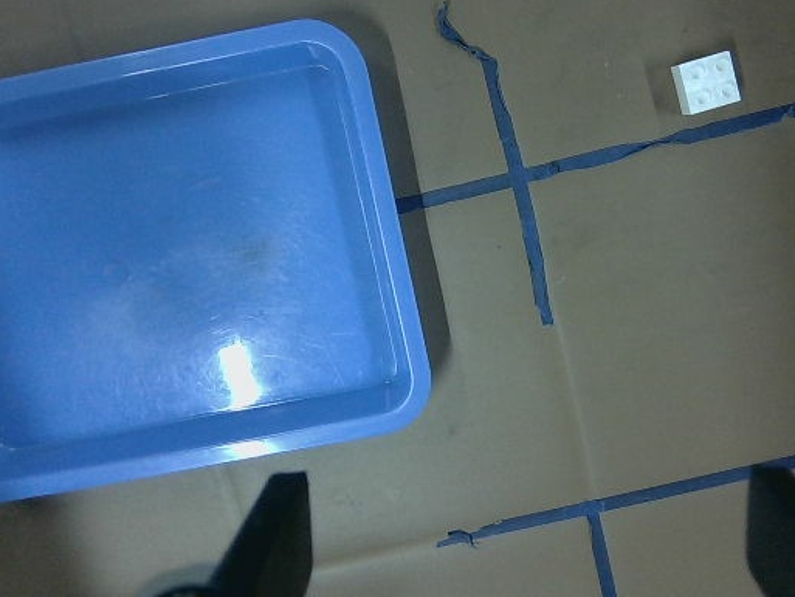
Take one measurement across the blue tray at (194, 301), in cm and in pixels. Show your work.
Real size ≈ 26.4 cm
Edges: (132, 55), (206, 464)
Apparent size = √((206 - 132)² + (464 - 55)²) = 416 px
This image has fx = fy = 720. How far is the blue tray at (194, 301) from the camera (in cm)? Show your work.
Distance = focal length · real size / apparent size = 720 · 26.4 / 416 = 45.7 cm
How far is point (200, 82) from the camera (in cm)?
45.3
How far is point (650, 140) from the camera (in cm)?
46.6
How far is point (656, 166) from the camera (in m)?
0.468
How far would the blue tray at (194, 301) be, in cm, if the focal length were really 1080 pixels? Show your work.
Distance = focal length · real size / apparent size = 1080 · 26.4 / 416 = 68.5 cm
